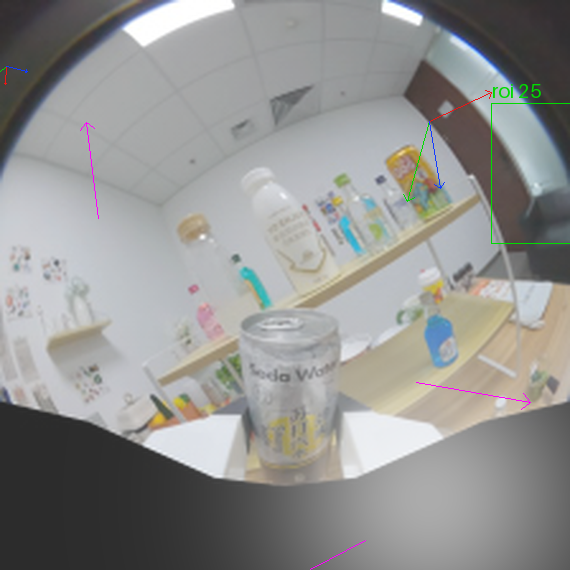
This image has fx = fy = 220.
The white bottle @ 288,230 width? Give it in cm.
Approx. 4.9 cm.

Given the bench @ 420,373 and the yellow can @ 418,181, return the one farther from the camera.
The bench.

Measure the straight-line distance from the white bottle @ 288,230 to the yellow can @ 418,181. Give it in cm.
Approx. 16.6 cm.

